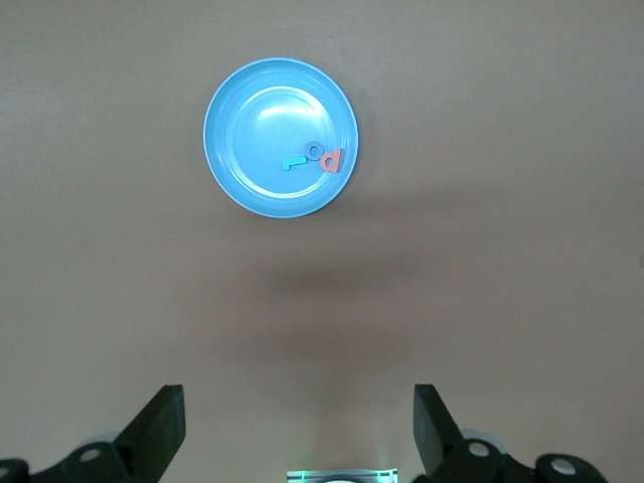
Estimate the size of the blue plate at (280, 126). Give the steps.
Physical size ≈ 19.7 cm
Edge pixels: (280, 58), (280, 217)
Size in pixels = 217 - 58 = 159 px
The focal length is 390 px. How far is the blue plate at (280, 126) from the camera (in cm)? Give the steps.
Depth = focal length · physical size / size in pixels = 390 · 19.7 / 159 = 48.3 cm
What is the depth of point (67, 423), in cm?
66.7
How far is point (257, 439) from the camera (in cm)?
66.0
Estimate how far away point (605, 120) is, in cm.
49.6
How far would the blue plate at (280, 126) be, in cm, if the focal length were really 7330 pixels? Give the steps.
Depth = focal length · physical size / size in pixels = 7330 · 19.7 / 159 = 908.2 cm
